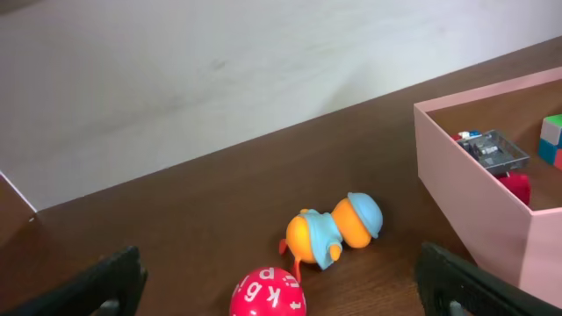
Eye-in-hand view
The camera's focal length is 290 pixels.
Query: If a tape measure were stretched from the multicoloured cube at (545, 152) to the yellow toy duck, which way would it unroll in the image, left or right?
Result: left
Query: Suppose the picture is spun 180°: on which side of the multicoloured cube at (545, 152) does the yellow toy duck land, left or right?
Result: right
